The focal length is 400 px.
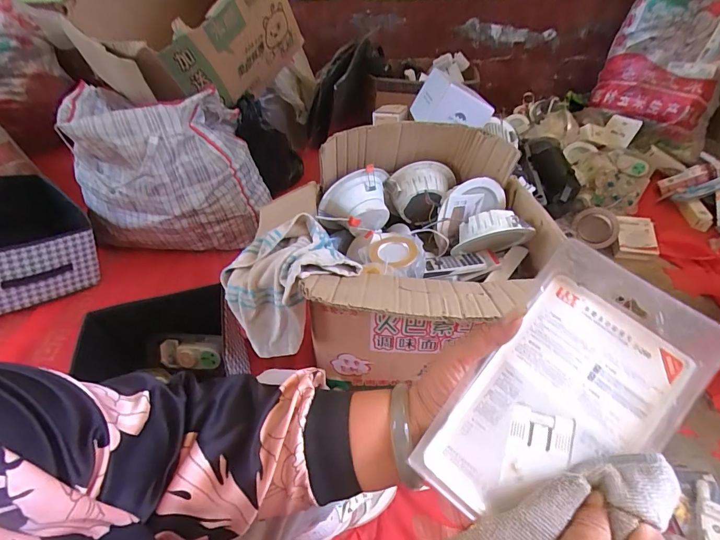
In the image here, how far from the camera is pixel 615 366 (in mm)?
286

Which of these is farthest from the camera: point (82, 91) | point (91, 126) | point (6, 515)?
point (82, 91)

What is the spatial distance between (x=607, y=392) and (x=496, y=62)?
177.9cm

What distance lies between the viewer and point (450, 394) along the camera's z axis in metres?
0.282

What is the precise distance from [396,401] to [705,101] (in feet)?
6.012

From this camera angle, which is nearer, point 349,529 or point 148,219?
point 349,529

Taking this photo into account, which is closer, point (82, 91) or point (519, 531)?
point (519, 531)

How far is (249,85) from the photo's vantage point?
1.455 m

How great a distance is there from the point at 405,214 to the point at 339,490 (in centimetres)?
72.9

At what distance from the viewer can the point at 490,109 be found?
100.6cm

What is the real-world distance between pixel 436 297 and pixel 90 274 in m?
1.104

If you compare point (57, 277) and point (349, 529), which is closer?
point (349, 529)

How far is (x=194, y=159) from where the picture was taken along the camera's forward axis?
1.099 metres

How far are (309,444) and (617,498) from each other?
199 mm

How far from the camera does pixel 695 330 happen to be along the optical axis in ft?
0.909

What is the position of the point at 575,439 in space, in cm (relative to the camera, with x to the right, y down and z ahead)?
(14.8, 11.6, 27.7)

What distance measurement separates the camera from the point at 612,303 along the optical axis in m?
0.295

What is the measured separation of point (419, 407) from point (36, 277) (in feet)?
3.961

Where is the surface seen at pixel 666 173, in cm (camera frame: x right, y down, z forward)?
(113.3, -35.8, 148.8)

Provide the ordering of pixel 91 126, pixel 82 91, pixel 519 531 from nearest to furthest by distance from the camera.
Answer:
1. pixel 519 531
2. pixel 91 126
3. pixel 82 91

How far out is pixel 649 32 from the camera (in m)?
1.479

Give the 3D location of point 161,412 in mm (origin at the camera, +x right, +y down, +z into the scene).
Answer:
(-143, 102, 289)

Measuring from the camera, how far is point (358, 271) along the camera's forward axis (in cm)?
64.8
